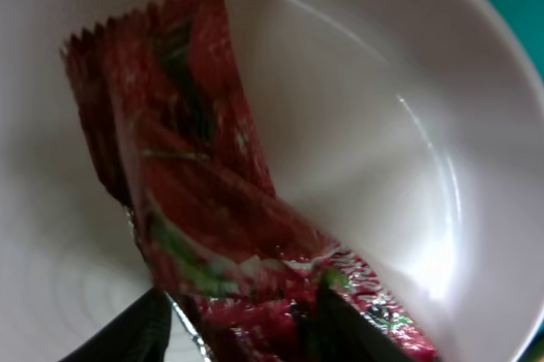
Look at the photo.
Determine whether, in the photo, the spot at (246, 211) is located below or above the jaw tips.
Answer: Above.
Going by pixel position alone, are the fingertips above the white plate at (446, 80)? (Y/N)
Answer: N.
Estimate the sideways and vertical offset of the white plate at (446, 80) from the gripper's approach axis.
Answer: Right by 4.6 cm, up by 6.0 cm.
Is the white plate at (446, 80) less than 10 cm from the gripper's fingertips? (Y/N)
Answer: Y.
